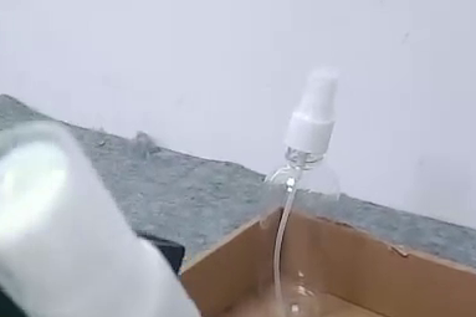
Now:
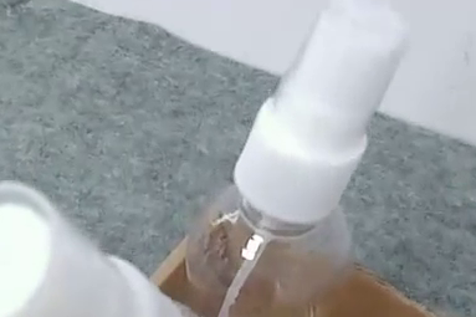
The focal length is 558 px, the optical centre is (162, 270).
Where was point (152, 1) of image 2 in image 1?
[235, 150]
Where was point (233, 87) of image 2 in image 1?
hidden
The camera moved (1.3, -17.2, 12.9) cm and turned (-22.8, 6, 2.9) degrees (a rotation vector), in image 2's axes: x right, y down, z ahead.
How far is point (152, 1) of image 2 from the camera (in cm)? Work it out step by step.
Match in image 1: (235, 150)
Lens distortion: small
With the camera's turn undone = (235, 150) rotated by (22.8, -6, -2.9) degrees = (170, -120)
Disparity in y = -120 - 1 = -121 px
Pixels from centre = -120 - 270 = -390 px
Depth = (focal length · move down - pixels from centre · move ahead) / disparity = (558 · (-17.2) - (-390) · 12.9) / (-121) = (-9597.6 - (-5031)) / (-121) = -4566.6 / (-121) = 37.7 cm
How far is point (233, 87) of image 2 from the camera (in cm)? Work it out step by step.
Match in image 1: hidden, so can't triangulate
Estimated depth ≈ 34.2 cm
